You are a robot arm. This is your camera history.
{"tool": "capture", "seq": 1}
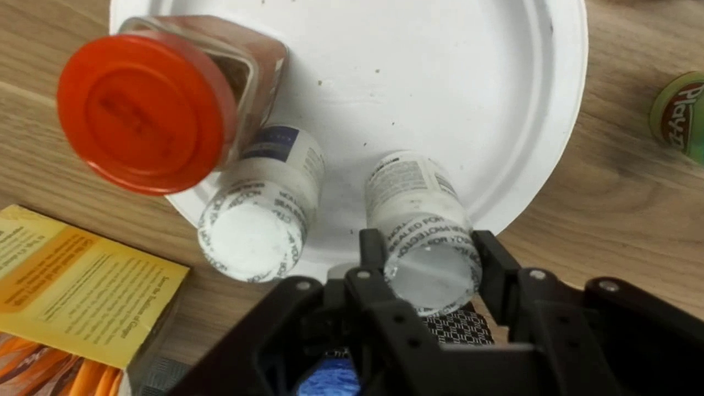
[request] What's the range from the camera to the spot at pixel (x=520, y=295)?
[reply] The depth of the spot at pixel (x=520, y=295) is 11.6 cm.
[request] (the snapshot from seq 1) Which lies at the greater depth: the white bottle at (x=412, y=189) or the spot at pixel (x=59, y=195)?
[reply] Of the white bottle at (x=412, y=189) and the spot at pixel (x=59, y=195), the one farther from the camera is the spot at pixel (x=59, y=195).
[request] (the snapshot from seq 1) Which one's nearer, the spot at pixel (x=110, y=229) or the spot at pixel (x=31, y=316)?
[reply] Measured from the camera, the closer of the spot at pixel (x=110, y=229) and the spot at pixel (x=31, y=316) is the spot at pixel (x=31, y=316).
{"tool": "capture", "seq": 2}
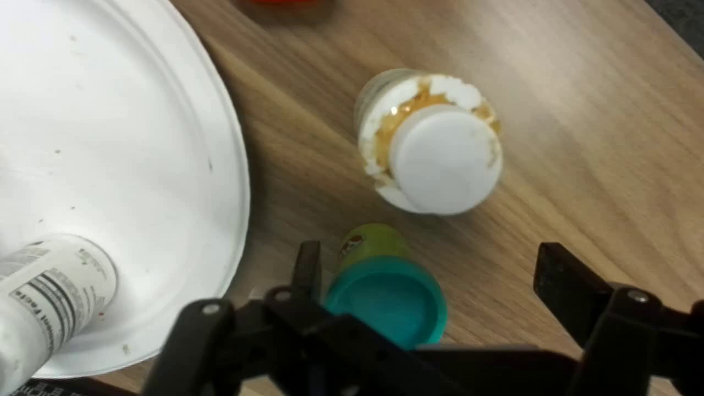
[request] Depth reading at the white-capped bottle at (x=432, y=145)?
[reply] In this image, the depth of the white-capped bottle at (x=432, y=145) is roughly 9.6 cm.
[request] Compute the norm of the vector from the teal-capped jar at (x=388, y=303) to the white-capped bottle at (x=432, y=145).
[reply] The white-capped bottle at (x=432, y=145) lies at a distance from the teal-capped jar at (x=388, y=303) of about 9.1 cm.
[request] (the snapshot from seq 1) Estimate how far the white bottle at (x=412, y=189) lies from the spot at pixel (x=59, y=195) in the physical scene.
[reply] The distance separating the spot at pixel (x=59, y=195) and the white bottle at (x=412, y=189) is roughly 21.5 cm.
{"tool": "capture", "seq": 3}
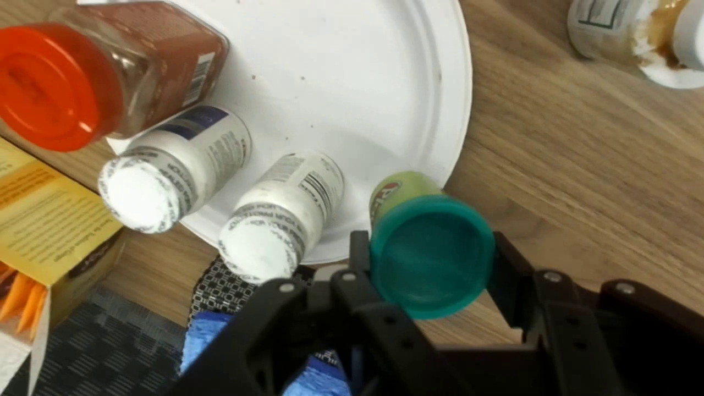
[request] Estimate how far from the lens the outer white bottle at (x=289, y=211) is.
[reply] In this image, the depth of the outer white bottle at (x=289, y=211) is roughly 19.4 cm.
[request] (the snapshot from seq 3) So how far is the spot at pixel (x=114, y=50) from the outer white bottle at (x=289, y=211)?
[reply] Straight-line distance, the spot at pixel (x=114, y=50) to the outer white bottle at (x=289, y=211): 9.6 cm.
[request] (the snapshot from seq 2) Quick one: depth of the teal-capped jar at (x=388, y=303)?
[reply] The depth at the teal-capped jar at (x=388, y=303) is 16.7 cm.
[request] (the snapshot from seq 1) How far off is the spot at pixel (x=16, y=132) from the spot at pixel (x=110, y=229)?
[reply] The distance from the spot at pixel (x=110, y=229) to the spot at pixel (x=16, y=132) is 7.2 cm.
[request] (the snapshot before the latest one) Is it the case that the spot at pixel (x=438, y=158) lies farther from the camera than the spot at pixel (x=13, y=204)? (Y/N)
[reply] N.
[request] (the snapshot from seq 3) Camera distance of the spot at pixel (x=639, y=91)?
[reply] The z-distance from the camera to the spot at pixel (x=639, y=91) is 20.9 cm.
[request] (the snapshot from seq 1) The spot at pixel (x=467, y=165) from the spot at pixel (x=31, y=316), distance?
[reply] A straight line from the spot at pixel (x=467, y=165) to the spot at pixel (x=31, y=316) would be 23.0 cm long.
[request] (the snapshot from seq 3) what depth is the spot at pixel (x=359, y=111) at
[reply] Seen from the camera, the spot at pixel (x=359, y=111) lies at a depth of 23.6 cm.
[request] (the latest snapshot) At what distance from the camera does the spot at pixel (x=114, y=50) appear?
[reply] The camera is separated from the spot at pixel (x=114, y=50) by 15.5 cm.
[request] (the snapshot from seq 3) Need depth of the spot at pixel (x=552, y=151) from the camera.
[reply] The spot at pixel (x=552, y=151) lies at roughly 23.1 cm from the camera.
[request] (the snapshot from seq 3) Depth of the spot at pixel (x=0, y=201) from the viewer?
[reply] The camera sees the spot at pixel (x=0, y=201) at a depth of 25.2 cm.
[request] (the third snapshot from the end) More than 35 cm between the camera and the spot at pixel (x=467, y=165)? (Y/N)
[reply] N.
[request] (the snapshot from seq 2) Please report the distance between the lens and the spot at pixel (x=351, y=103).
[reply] The camera is separated from the spot at pixel (x=351, y=103) by 18.7 cm.
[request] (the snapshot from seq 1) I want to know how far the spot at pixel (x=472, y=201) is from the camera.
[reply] Relative to the camera, the spot at pixel (x=472, y=201) sits at a depth of 22.5 cm.
